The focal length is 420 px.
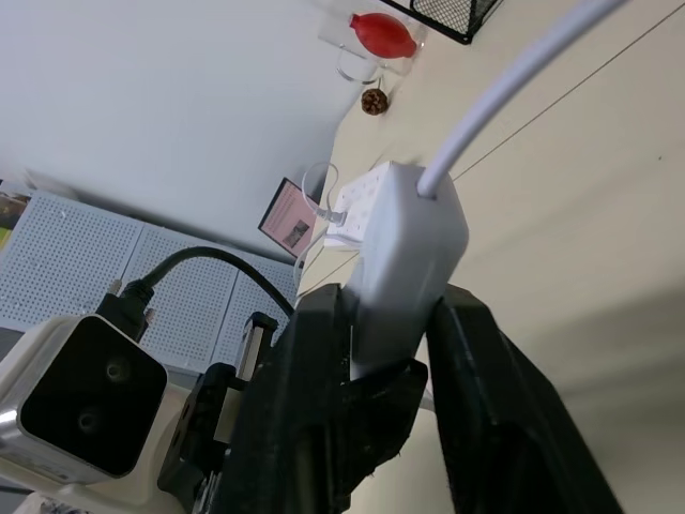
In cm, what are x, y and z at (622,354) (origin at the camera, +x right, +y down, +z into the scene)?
(11.0, 3.8, 16.2)

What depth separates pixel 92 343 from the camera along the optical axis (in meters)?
0.134

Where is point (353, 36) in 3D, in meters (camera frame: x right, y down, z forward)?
(0.022, -0.314, 0.597)

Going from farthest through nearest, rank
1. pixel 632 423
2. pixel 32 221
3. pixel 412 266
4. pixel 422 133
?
pixel 32 221 → pixel 422 133 → pixel 632 423 → pixel 412 266

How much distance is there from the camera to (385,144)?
552 mm

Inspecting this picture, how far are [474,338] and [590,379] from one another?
0.136 m

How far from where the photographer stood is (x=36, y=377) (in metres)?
0.118

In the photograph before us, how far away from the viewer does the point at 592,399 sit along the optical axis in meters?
0.167

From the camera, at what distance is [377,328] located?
0.270 ft

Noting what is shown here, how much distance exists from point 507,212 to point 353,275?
0.662 ft

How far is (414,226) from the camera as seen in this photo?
71mm

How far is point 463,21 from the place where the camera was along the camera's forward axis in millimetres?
397

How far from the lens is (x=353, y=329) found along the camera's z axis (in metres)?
0.086

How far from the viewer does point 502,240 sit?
0.256 meters

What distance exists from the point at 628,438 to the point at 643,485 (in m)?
0.015

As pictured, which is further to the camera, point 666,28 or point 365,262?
point 666,28

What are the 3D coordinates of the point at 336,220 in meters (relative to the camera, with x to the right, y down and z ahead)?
(-0.002, -0.045, 0.512)

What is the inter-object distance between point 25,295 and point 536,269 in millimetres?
1355

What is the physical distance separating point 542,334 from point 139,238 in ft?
4.181

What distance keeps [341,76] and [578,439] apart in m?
0.751

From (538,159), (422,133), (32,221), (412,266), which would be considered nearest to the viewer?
(412,266)

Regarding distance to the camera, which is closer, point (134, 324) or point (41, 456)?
point (41, 456)

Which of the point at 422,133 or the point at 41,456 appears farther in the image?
the point at 422,133
